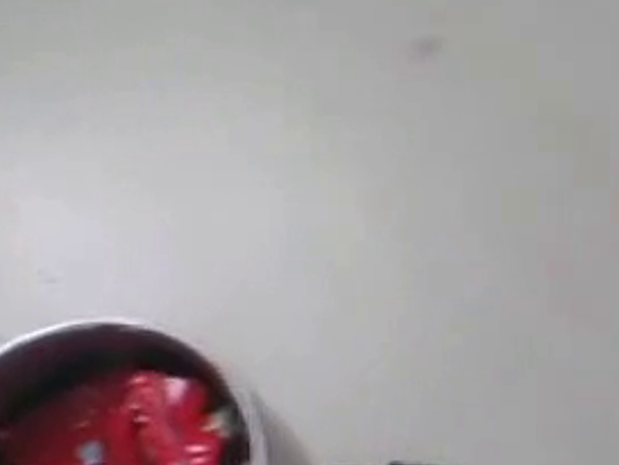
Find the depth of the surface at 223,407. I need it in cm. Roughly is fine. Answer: Approximately 20 centimeters.
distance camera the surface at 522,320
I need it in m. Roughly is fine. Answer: Approximately 0.27 meters.
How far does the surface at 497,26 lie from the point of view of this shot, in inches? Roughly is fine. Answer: Approximately 12 inches.
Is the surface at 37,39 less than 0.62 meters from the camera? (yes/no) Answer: Yes.
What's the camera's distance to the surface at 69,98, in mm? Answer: Approximately 328 millimeters.
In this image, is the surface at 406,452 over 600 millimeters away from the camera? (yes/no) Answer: No.
